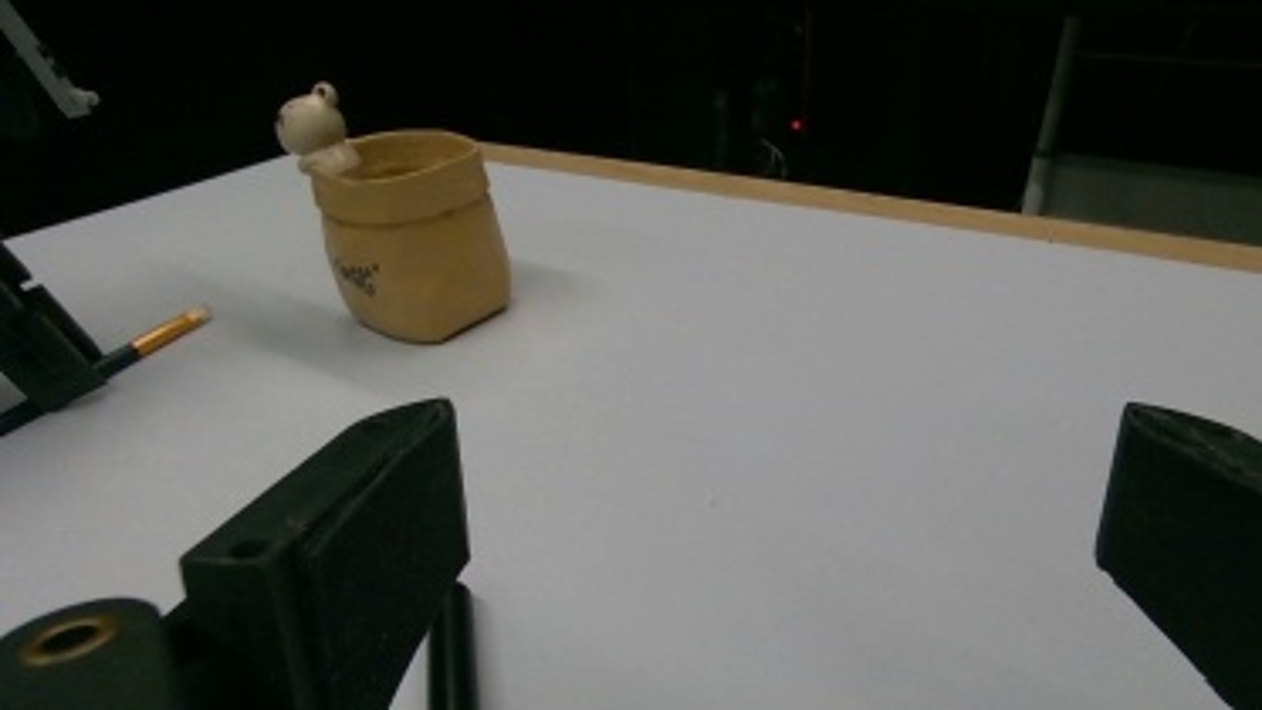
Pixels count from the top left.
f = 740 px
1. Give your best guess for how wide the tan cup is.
about 0.074 metres
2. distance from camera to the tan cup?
about 0.307 metres
